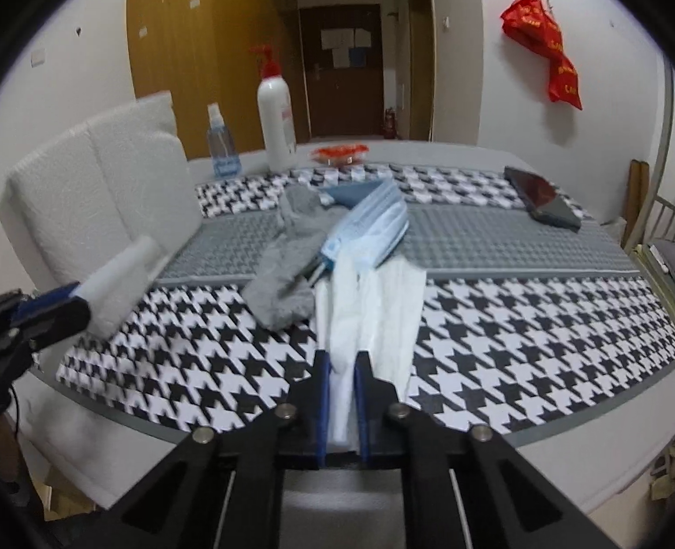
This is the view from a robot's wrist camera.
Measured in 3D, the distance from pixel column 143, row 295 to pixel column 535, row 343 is 31.1 cm.
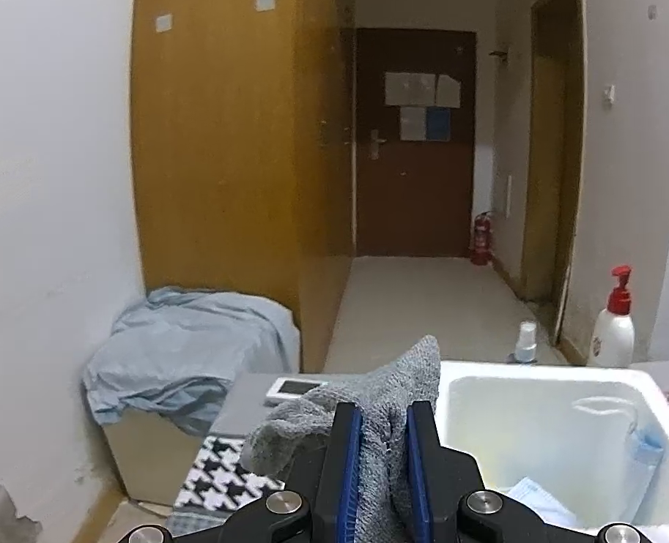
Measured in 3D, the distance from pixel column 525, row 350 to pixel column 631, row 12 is 170.3 cm.
